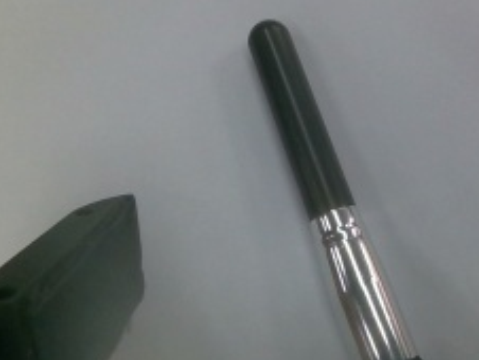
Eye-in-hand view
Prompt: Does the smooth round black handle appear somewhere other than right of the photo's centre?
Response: no

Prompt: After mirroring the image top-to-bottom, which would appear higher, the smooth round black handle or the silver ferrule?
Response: the silver ferrule

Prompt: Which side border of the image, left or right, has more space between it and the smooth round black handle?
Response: left

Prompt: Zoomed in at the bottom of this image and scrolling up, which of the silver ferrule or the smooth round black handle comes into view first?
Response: the silver ferrule

